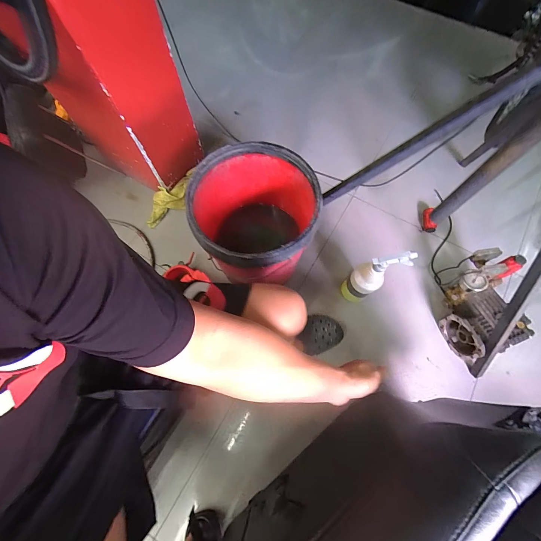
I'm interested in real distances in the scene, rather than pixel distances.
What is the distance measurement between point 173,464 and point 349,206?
3.372 feet

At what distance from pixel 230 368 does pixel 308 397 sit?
156mm

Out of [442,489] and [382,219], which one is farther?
[382,219]

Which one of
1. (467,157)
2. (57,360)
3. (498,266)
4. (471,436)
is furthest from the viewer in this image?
(467,157)

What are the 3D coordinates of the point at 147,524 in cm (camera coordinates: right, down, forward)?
(-21.3, 44.1, 48.1)

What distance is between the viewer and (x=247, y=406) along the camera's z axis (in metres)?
0.819

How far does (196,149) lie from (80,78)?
1.396 feet

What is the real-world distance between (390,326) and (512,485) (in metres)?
0.595

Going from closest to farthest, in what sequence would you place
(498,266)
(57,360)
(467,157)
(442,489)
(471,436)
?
(57,360)
(442,489)
(471,436)
(498,266)
(467,157)

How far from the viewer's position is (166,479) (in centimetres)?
75.4

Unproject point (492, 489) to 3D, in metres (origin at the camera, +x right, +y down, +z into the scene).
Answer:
(0.261, 0.257, 0.325)

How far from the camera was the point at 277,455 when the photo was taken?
0.791 metres

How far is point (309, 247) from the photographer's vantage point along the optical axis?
0.955 meters

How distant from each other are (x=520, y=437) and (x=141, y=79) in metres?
1.108

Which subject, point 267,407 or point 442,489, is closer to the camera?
point 442,489

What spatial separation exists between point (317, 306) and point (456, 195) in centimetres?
51.8

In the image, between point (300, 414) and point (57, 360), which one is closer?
point (57, 360)

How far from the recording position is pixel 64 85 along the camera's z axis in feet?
2.325

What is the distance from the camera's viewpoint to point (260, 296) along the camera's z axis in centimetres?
42.9

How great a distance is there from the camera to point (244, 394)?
355 millimetres

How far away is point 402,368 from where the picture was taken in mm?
858

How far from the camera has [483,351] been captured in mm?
752

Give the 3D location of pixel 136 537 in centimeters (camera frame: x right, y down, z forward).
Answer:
(-22.9, 45.7, 47.3)
